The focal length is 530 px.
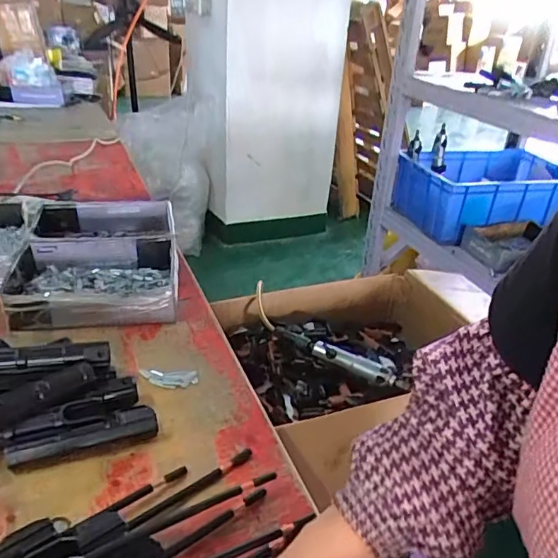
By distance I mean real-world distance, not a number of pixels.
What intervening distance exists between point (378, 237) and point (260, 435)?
1.444 metres

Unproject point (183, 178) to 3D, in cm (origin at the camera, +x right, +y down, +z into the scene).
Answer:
(-51.1, -53.8, 285.9)

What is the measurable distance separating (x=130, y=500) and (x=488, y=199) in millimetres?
1439

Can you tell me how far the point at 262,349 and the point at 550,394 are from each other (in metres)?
0.793

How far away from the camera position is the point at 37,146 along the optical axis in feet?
6.019

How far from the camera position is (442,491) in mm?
352

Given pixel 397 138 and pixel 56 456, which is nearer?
pixel 56 456

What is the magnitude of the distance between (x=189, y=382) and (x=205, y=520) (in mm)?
225

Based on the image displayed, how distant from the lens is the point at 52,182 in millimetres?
1433

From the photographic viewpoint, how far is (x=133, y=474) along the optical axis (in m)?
0.570

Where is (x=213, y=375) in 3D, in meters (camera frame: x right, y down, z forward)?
(-0.089, 0.130, 0.720)

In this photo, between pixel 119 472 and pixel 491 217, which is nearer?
pixel 119 472

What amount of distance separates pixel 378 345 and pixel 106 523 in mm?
728

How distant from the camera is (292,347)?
97.6 cm

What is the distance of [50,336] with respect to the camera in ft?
2.609

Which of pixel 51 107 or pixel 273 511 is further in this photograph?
pixel 51 107

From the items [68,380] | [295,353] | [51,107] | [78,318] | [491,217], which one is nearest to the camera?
[68,380]

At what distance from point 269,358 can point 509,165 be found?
143.1 centimetres

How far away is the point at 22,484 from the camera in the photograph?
0.556m

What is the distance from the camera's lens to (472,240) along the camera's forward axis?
5.372 feet

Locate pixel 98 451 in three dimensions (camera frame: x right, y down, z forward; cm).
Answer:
(-20.0, 19.2, 59.2)

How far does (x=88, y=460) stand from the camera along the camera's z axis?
0.586m

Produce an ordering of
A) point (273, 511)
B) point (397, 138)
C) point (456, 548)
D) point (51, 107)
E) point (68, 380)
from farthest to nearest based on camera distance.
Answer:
point (51, 107) > point (397, 138) > point (68, 380) > point (273, 511) > point (456, 548)
